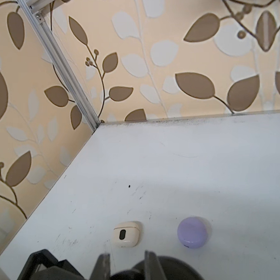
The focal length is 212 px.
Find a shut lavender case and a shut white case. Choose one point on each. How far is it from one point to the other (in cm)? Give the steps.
Shut lavender case: pixel (193, 231), depth ≈ 35.8 cm
Shut white case: pixel (125, 233), depth ≈ 40.6 cm
Gap in the image plane ≈ 11.6 cm
Depth gap = 40.6 - 35.8 = 4.8 cm
Total distance = sqrt(gap in the image plane^2 + depth gap^2) = sqrt(11.6^2 + 4.8^2) = 12.6 cm
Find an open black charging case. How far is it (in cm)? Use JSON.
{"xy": [179, 279], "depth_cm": 10.1}
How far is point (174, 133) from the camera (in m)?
0.60
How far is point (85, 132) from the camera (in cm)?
86.8
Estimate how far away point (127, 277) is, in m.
0.09
